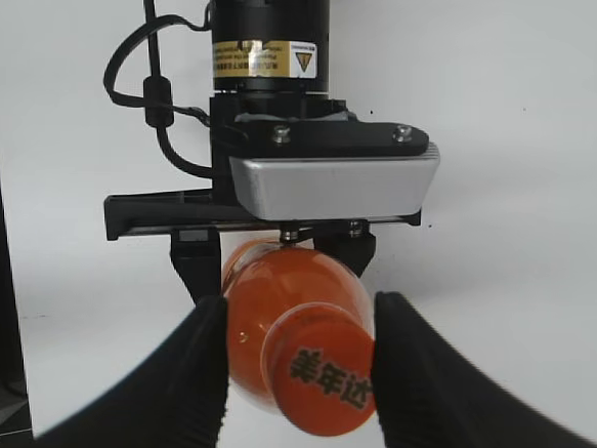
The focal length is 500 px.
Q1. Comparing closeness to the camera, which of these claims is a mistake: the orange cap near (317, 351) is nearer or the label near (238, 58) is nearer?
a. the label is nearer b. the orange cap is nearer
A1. a. the label is nearer

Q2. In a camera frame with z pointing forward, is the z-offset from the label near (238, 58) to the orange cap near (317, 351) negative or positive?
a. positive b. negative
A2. b. negative

